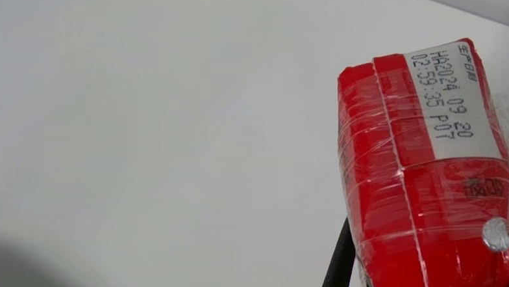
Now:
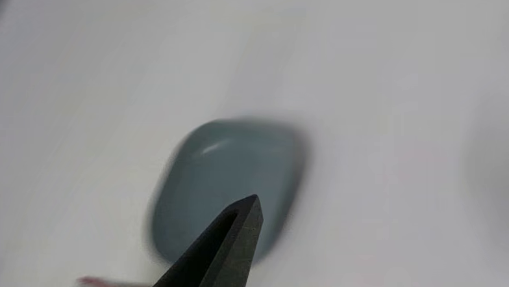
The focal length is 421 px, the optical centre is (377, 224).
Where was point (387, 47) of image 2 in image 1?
[271, 186]
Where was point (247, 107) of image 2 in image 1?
out of view
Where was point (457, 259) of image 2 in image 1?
out of view
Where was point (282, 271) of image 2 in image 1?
out of view
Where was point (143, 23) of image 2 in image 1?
out of view
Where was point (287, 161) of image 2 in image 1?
out of view
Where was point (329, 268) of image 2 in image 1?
out of view
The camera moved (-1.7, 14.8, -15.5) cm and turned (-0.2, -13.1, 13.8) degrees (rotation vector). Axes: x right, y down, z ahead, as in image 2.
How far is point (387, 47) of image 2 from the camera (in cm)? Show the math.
In image 1: (271, 186)
Lens distortion: small
With the camera's turn undone = (271, 186) rotated by (0.2, 13.1, -13.8) degrees = (363, 200)
Shift in y = 200 − 47 = 153 px
Pixels from centre = 200 − 224 = -24 px
Depth = (focal length × move down − pixels from centre × move ahead) ÷ shift = (421 × 14.8 − (-24) × (-15.5)) ÷ 153 = (6230.8 − 372) ÷ 153 = 5858.8 ÷ 153 = 38.3 cm
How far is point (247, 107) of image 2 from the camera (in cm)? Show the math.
In image 1: out of view, so can't triangulate
Depth by eye ≈ 42.4 cm
